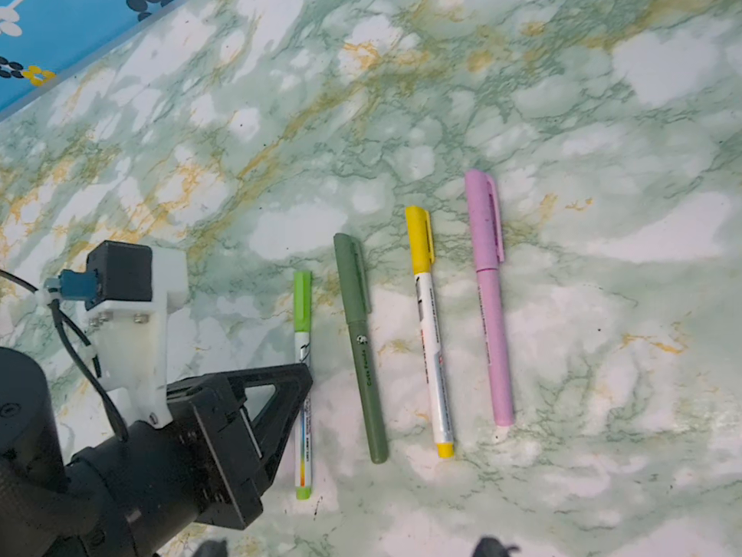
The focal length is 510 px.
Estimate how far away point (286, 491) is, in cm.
33.9
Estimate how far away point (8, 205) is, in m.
0.588
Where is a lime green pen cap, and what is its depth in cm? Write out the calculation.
Pixel: (300, 275)
Opposite edges: (302, 271), (302, 331)
Span in the image = 331 − 271 = 60 px
True span ≈ 3.9 cm
Depth = focal length × true span ÷ span in the image = 510 × 3.9 ÷ 60 = 33.1 cm
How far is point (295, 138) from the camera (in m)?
0.388
